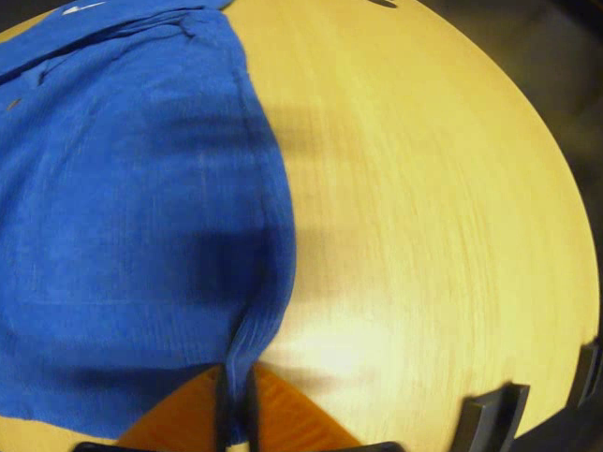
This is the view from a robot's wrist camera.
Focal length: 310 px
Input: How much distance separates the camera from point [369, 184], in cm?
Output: 17.9 centimeters, roughly.
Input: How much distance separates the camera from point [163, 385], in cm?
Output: 10.9 centimeters, roughly.
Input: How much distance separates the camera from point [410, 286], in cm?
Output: 15.9 centimeters, roughly.
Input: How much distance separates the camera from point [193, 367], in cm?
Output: 11.6 centimeters, roughly.
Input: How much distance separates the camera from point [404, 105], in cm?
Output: 21.9 centimeters, roughly.
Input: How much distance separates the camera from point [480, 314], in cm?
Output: 16.2 centimeters, roughly.
